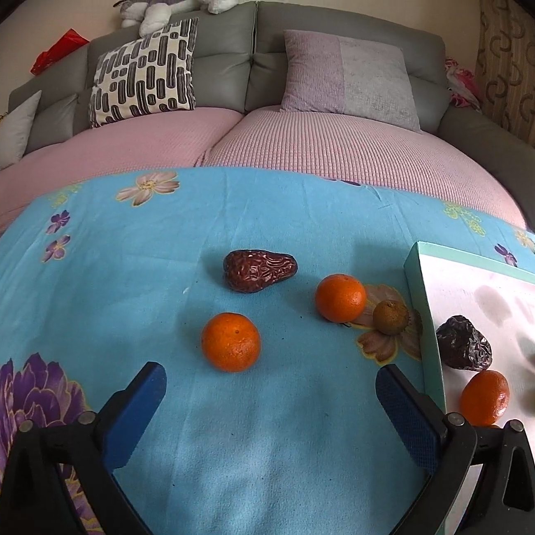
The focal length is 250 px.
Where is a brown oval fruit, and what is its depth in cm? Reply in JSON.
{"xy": [249, 270], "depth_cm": 17.3}
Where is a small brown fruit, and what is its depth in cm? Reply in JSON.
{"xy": [391, 318], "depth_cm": 15.8}
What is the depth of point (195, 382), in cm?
14.4
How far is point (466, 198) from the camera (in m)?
0.336
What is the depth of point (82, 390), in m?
0.129
